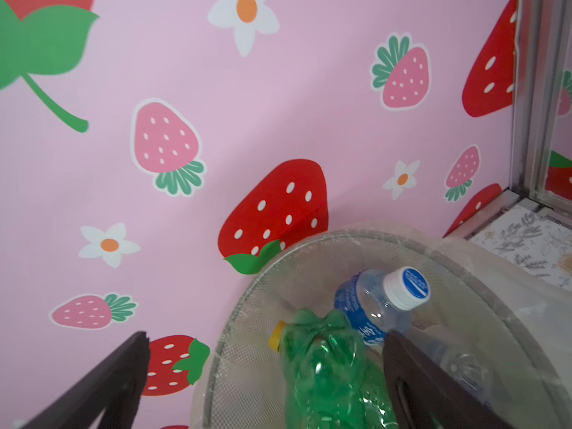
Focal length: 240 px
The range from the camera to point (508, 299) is 16.3 centimetres.
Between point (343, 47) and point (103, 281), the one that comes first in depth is point (343, 47).
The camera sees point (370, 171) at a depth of 35.7 centimetres.
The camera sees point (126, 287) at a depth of 30.9 centimetres.
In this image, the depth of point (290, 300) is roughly 31.0 centimetres.
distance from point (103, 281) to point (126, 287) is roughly 2.8 centimetres
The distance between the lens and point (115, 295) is 30.9 centimetres.
